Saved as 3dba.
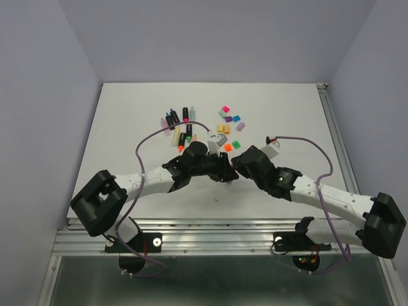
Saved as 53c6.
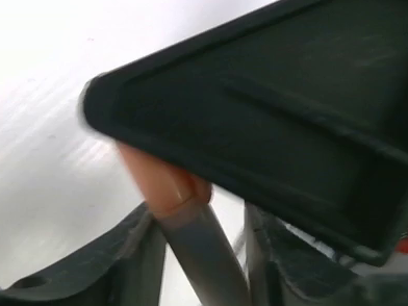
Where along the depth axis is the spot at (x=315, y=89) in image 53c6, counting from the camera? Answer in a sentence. I'd estimate 9.1 cm.
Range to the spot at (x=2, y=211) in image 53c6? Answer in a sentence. It's roughly 21.5 cm from the lens.
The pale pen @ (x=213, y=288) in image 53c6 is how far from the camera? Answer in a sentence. Its depth is about 11.9 cm.
